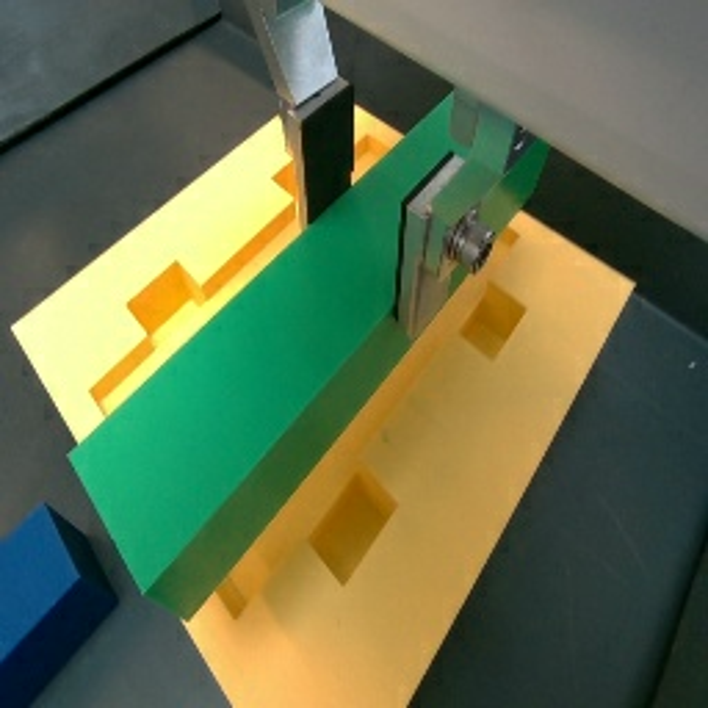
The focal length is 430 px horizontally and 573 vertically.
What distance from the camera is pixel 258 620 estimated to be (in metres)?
0.16

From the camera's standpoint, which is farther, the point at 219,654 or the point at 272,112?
the point at 272,112

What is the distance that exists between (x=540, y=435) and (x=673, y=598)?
0.321ft

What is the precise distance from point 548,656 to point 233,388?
0.17m

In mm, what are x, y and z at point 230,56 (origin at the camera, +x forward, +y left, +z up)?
(439, 118, 229)

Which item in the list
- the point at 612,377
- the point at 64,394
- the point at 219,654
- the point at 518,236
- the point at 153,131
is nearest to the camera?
the point at 219,654

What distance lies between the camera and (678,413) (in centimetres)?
24.6

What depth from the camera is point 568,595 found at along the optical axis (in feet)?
0.68

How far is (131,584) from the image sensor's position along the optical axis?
0.21 metres

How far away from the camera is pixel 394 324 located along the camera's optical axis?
5.48 inches

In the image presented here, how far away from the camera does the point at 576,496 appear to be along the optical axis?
0.745 feet

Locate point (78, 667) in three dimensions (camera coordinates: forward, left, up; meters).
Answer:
(0.198, 0.124, -0.110)

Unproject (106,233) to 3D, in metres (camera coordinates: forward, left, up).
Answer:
(0.328, 0.183, 0.069)

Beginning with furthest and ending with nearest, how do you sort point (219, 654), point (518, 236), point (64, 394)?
point (518, 236), point (64, 394), point (219, 654)

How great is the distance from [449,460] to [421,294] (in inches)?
2.99

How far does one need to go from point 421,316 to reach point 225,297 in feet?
0.46

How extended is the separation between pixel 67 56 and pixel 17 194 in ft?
0.40

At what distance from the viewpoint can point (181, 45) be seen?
1.489 ft

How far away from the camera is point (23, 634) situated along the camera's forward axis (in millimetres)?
172

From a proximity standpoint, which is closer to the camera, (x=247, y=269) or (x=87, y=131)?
(x=247, y=269)

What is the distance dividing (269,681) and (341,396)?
0.08 metres

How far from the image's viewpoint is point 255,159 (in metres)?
0.28

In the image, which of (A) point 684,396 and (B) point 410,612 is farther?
(A) point 684,396
